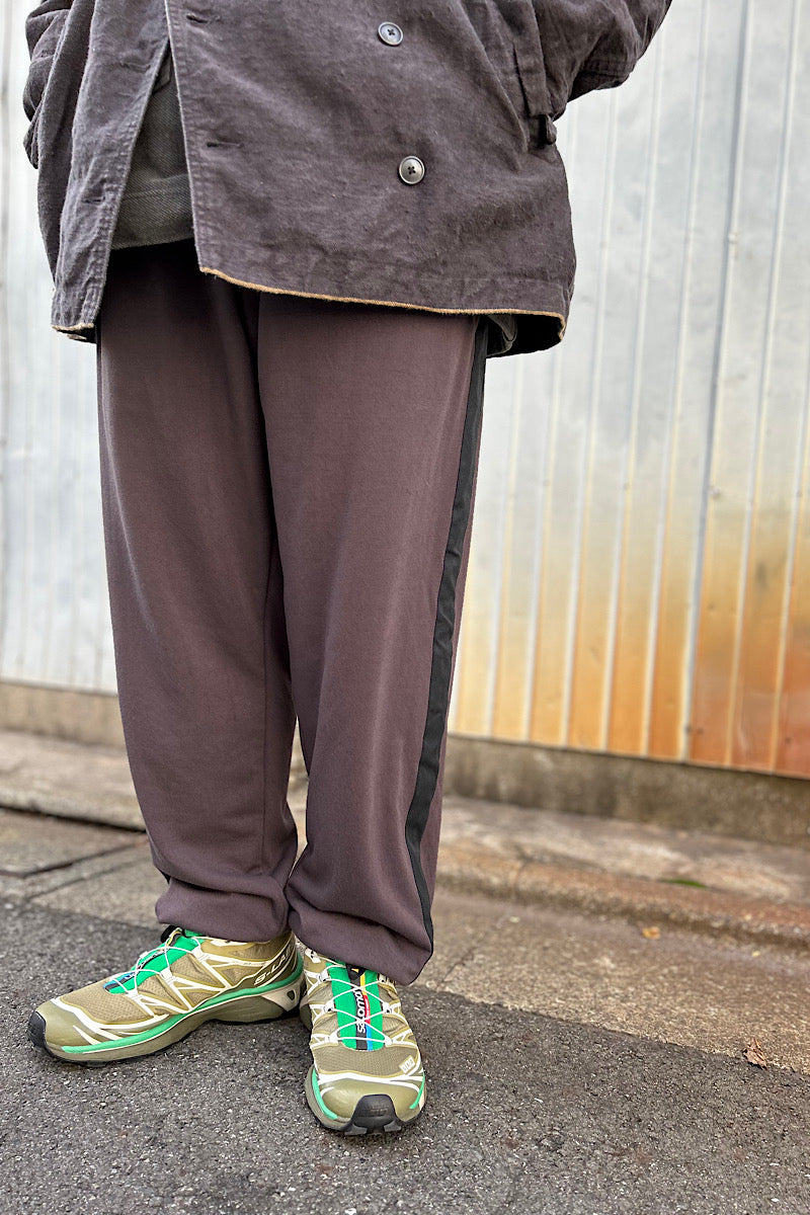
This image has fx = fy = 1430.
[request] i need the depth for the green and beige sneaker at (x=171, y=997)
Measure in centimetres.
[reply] around 141.2 cm
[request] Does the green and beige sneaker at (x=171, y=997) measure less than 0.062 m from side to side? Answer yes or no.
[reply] no
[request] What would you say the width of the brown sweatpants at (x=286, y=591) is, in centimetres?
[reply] around 33.6 cm
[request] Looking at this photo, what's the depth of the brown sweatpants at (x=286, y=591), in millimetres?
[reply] around 1382 mm
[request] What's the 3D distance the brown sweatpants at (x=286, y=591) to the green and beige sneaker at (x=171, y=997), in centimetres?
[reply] around 41.8 cm
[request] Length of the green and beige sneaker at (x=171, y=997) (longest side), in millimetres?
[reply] around 280 mm
